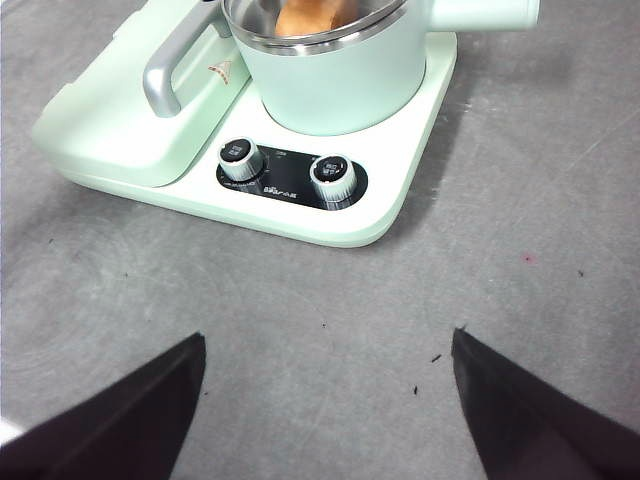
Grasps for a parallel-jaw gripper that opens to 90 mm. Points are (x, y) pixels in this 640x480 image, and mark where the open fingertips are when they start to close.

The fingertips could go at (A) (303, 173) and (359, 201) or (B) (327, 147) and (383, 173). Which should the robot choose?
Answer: A

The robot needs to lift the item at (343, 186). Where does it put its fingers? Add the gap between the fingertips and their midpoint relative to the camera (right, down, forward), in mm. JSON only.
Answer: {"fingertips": [[301, 192], [369, 172]], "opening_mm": 55, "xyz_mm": [6, -43, 349]}

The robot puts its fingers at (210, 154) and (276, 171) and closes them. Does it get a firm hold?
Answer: Yes

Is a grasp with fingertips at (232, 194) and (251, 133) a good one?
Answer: No

